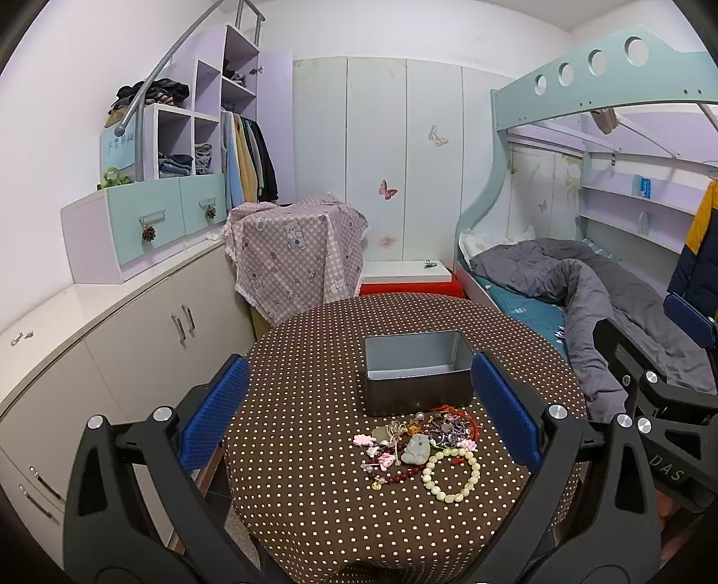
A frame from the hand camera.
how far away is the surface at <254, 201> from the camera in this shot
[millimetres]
Approx. 1347 mm.
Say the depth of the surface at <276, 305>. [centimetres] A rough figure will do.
Approx. 123 cm.
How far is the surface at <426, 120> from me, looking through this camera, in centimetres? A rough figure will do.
Approx. 157 cm.
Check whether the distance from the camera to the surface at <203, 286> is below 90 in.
Yes.
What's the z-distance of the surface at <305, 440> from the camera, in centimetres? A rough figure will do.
Approx. 28 cm.
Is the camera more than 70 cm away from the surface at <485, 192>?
Yes.
